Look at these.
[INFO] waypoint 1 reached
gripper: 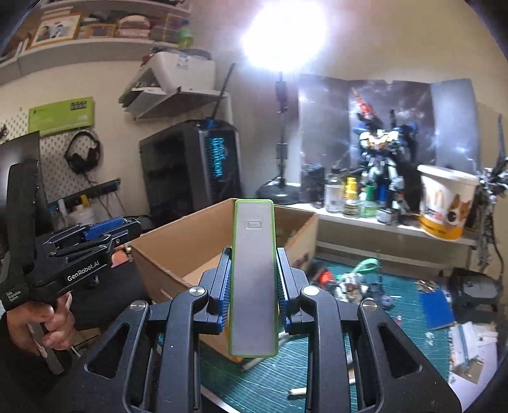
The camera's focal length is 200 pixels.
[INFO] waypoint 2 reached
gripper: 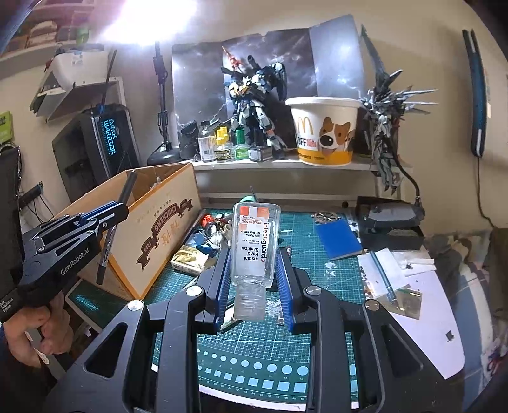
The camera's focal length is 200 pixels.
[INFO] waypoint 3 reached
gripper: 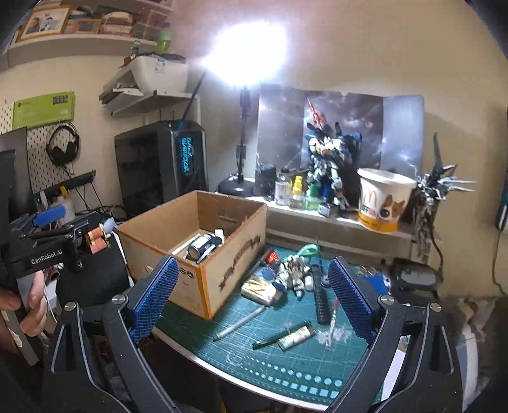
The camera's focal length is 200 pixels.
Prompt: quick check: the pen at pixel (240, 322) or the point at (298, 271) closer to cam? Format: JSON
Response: {"answer": "pen at pixel (240, 322)"}

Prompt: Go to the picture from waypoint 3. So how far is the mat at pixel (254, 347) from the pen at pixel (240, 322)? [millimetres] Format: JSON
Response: {"answer_mm": 65}

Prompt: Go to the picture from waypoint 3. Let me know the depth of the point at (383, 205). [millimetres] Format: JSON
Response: {"answer_mm": 403}

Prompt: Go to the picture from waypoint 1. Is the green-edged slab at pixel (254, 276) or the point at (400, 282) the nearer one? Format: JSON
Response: {"answer": "green-edged slab at pixel (254, 276)"}

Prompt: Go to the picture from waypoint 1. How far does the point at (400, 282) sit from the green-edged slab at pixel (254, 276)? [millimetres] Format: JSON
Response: {"answer_mm": 485}

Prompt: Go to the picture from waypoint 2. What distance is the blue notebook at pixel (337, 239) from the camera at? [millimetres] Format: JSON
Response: {"answer_mm": 380}

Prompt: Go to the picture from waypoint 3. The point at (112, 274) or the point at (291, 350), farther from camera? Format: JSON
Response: {"answer": "point at (112, 274)"}

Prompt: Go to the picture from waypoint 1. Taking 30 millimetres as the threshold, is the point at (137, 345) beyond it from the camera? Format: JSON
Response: {"answer": true}

